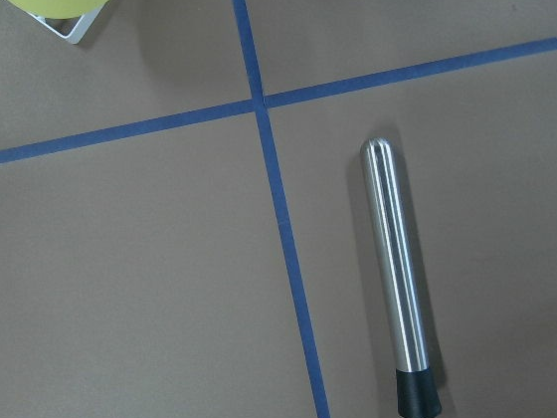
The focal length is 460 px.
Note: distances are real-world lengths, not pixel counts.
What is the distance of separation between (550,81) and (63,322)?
41.9 cm

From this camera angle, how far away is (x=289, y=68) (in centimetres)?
35.3

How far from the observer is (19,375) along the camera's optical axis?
1.185ft

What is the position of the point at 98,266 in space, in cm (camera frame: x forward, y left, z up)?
(35.8, 13.8, -4.4)

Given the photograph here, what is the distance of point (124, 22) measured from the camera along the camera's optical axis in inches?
13.89

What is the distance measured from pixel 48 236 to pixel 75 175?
0.168ft

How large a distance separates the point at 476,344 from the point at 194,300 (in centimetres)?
22.2

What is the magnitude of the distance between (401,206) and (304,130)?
92 millimetres

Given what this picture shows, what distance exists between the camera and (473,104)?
35.2cm

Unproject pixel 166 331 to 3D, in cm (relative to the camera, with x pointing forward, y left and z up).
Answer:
(35.9, 8.7, -9.5)

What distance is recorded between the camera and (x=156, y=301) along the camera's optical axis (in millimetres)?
359

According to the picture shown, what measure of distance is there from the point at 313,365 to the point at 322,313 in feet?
0.135

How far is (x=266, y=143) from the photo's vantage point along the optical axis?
355 millimetres

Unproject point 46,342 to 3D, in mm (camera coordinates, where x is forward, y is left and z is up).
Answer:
(360, 180, -104)

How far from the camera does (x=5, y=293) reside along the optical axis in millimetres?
359

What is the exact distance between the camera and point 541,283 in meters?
0.356

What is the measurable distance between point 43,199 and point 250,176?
0.159 m

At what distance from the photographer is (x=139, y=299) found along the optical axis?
35.9cm
